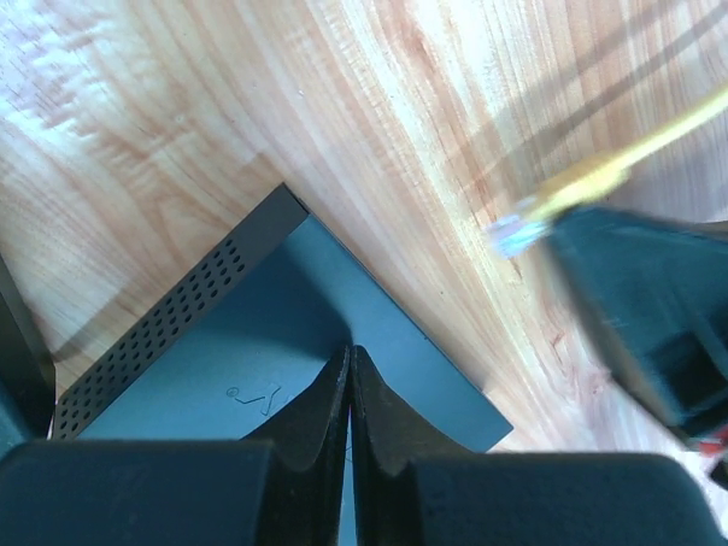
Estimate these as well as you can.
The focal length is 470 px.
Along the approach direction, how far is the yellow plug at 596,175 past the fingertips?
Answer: 5.2 cm
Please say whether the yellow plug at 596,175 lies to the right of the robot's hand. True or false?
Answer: true
